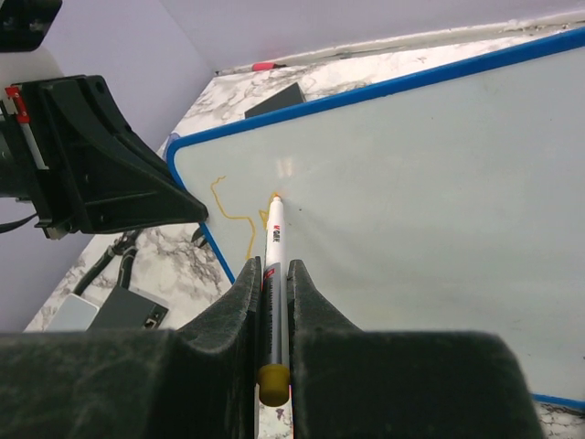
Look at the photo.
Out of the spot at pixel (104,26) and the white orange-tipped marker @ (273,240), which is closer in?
That would be the white orange-tipped marker @ (273,240).
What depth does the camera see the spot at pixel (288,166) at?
Close to 0.206 m.
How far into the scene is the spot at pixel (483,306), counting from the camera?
Roughly 0.208 m.
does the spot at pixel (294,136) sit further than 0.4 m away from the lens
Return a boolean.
false
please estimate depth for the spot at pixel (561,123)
It's roughly 0.143 m from the lens.
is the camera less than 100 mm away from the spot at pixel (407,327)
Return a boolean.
false
